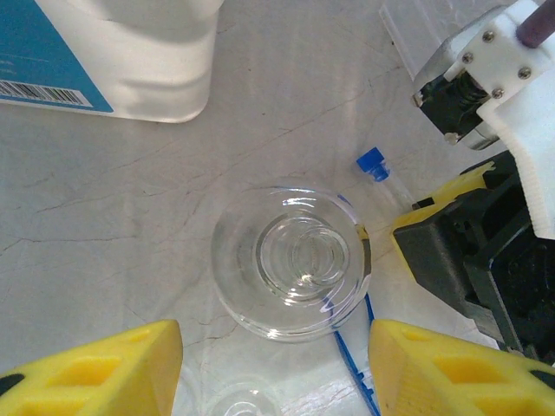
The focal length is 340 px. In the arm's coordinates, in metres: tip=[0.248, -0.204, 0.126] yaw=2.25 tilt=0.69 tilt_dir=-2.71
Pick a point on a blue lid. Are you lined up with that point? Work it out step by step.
Blue lid: at (370, 162)
Going straight down, the gripper lands at: (237, 308)
Gap right in the picture ≈ 0.080 m
Gap up in the picture ≈ 0.087 m
Picture right, in the arm's axes = (cos(yaw), sin(yaw)) = (cos(2.25), sin(2.25)) = (-0.628, 0.778)
Picture up, in the arm's axes = (-sin(yaw), cos(yaw)) = (-0.778, -0.628)
Move = gap right × picture right + gap up × picture up = 0.080 × (-0.628, 0.778) + 0.087 × (-0.778, -0.628) = (-0.118, 0.008) m
Goal = tip + move = (0.248, -0.204) + (-0.118, 0.008) = (0.130, -0.196) m
Distance to move = √((-0.118)² + 0.008²) = 0.118 m
Lined up (within 0.02 m)? 0.118 ≥ 0.02, so no
